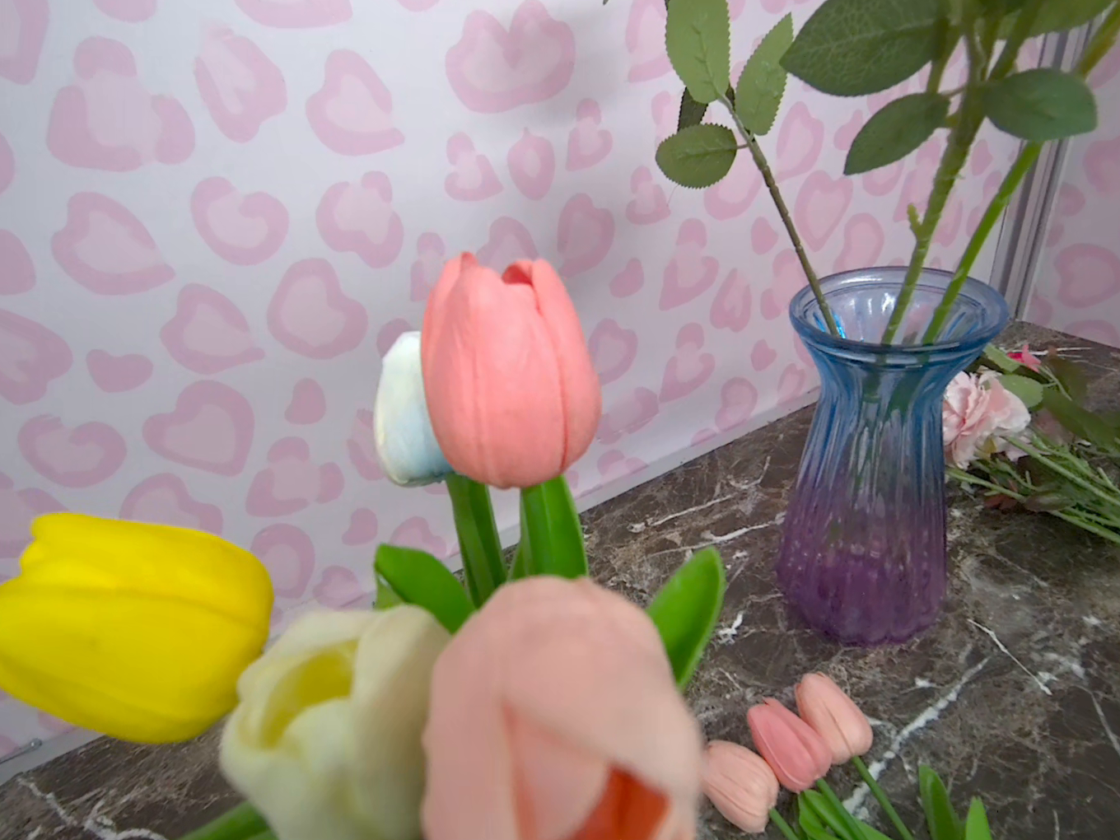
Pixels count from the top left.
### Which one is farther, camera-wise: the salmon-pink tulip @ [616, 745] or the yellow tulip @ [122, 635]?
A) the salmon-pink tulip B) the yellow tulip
B

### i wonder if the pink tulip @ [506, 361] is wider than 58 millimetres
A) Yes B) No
B

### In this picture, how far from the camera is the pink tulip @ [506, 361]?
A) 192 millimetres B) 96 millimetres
B

